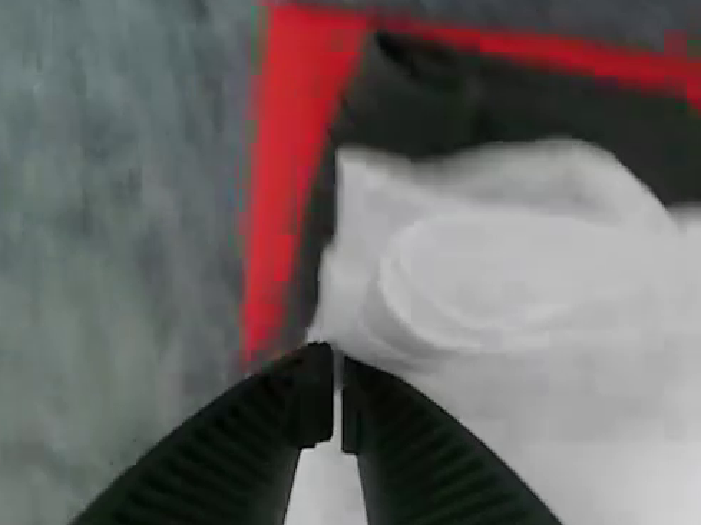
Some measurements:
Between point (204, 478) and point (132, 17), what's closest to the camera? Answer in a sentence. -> When point (204, 478) and point (132, 17) are compared by distance to the camera, the closer is point (204, 478).
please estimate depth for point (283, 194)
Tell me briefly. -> The range from the camera to point (283, 194) is 16.3 cm.
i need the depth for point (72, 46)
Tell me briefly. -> Point (72, 46) lies at roughly 16.0 cm from the camera.
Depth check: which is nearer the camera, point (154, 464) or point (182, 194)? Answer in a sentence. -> Of point (154, 464) and point (182, 194), nearest the camera position is point (154, 464).
